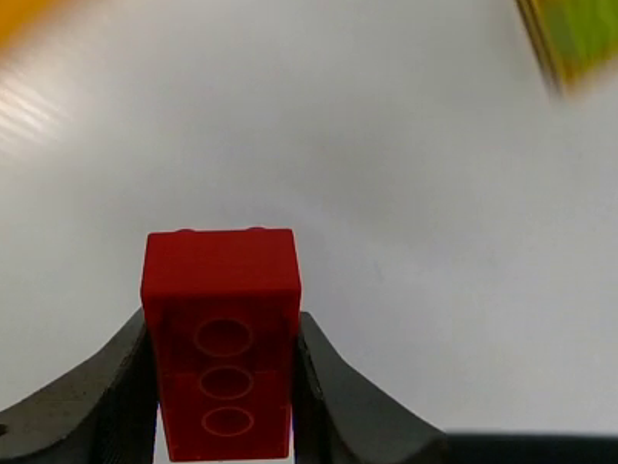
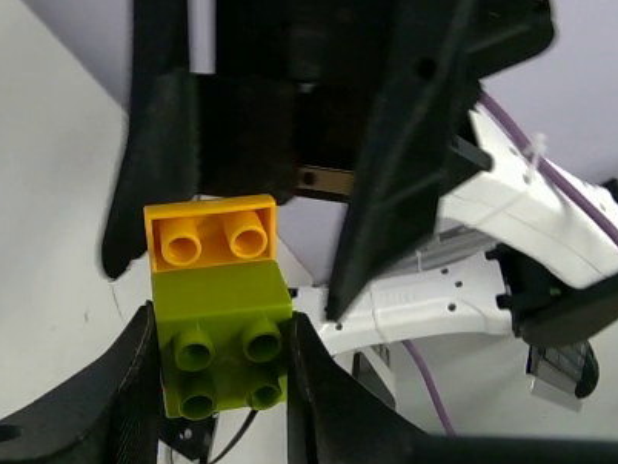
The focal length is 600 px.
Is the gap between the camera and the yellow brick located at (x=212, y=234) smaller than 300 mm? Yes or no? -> yes
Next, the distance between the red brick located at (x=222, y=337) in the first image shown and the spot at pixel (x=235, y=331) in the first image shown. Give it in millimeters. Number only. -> 3
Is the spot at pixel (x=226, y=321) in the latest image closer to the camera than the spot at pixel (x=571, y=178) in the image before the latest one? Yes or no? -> yes
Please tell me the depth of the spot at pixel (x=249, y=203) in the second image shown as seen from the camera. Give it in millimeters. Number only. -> 142
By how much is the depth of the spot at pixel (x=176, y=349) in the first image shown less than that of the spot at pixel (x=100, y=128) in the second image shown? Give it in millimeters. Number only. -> 537
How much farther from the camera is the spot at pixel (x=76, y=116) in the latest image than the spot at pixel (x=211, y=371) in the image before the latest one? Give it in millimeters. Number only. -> 501
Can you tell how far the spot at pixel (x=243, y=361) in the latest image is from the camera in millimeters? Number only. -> 106
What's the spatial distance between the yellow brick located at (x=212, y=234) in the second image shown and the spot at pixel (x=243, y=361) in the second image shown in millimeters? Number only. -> 46
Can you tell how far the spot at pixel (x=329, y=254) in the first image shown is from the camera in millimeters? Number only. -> 310
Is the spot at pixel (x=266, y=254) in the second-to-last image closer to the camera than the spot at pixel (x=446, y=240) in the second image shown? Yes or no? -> yes
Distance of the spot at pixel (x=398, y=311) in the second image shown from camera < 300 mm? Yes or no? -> no
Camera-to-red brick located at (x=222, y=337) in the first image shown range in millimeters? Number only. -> 123
